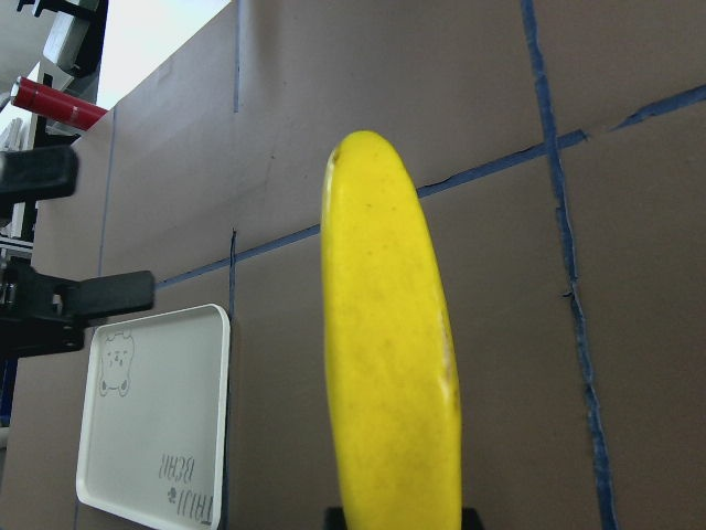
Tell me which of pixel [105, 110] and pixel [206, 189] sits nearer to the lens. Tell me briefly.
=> The closer one is pixel [206, 189].
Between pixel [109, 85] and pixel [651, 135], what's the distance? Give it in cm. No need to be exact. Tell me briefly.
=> That's roughly 131 centimeters.
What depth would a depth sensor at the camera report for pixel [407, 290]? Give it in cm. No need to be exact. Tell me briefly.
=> Looks like 13 centimeters.
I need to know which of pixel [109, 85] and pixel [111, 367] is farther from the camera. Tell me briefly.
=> The more distant is pixel [109, 85].
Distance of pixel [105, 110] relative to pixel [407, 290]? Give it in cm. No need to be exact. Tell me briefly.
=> About 126 centimeters, straight-line.
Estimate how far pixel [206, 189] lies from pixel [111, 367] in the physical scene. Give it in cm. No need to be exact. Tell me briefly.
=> 34 centimeters
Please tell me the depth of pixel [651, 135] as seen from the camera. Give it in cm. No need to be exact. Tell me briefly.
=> The depth is 33 centimeters.
